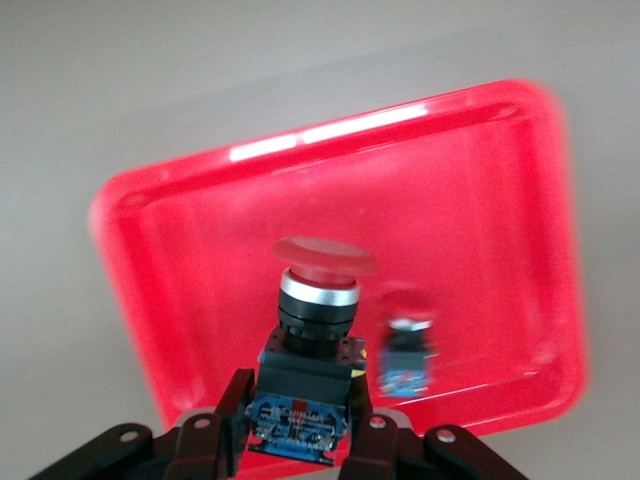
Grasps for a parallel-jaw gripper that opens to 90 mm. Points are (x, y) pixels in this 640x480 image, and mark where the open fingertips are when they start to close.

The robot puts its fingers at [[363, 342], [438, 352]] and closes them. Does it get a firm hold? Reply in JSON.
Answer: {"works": true}

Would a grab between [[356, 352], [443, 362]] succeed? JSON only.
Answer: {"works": true}

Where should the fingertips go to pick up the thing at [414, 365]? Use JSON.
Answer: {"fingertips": [[367, 343], [435, 352]]}

